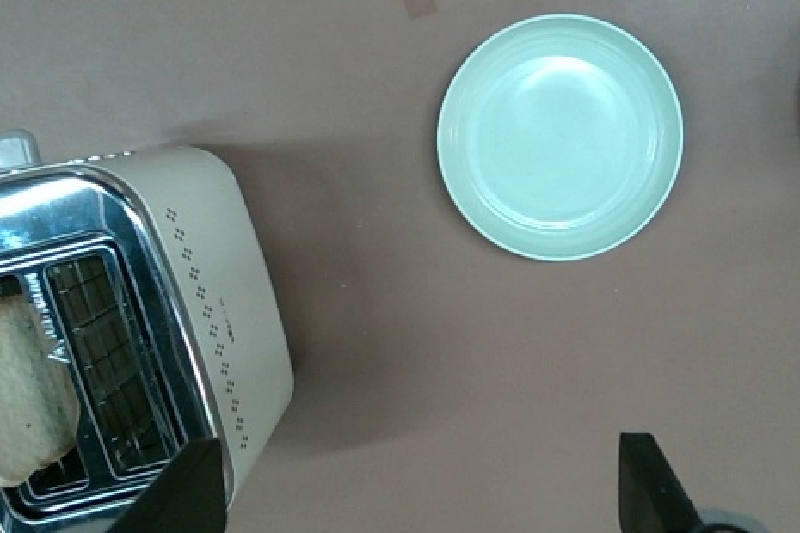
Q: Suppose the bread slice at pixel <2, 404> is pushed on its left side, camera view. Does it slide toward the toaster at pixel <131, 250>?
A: Yes
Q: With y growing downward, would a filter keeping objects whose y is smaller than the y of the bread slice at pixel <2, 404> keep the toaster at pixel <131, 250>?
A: Yes
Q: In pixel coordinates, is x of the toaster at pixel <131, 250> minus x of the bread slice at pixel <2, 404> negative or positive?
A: Positive
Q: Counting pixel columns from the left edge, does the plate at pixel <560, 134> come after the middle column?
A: Yes
